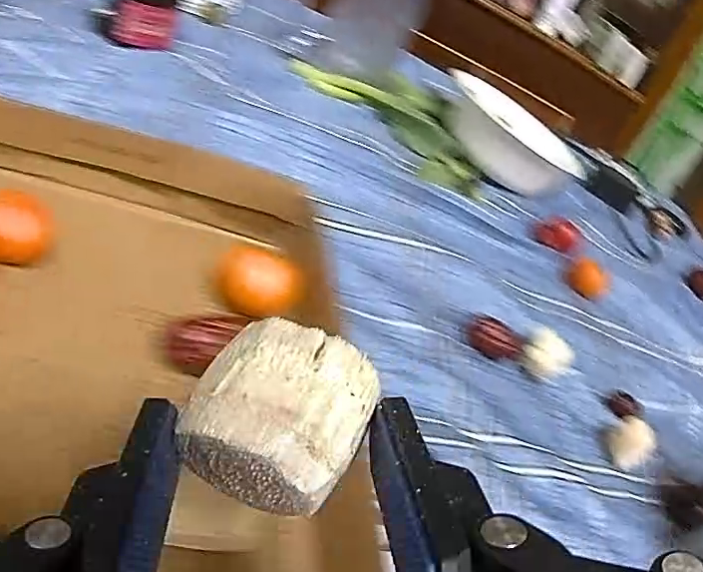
- Tell me how far into the scene the dark jar near <142, 12> sits, measured from the camera.
(A) 40.9 centimeters
(B) 17.5 centimeters
(C) 26.8 centimeters
(D) 62.4 centimeters
- A
- What's the z-distance of the point at <660, 134> from the camera?
(A) 213.9 centimeters
(B) 121.3 centimeters
(C) 68.7 centimeters
- B
- Estimate how far from the lens the flat cardboard box near <40, 461> is.
(A) 32.3 centimeters
(B) 17.7 centimeters
- B
- How far does the camera sit from the point at <517, 339>?
(A) 12.1 centimeters
(B) 34.9 centimeters
(C) 20.6 centimeters
- B
- How far is the point at <298, 271> from the dark jar near <142, 12>?
(A) 53.1 centimeters
(B) 12.9 centimeters
(C) 26.2 centimeters
- C
- Say the depth of the point at <485, 463>.
(A) 62.6 centimeters
(B) 28.1 centimeters
(C) 41.9 centimeters
- B
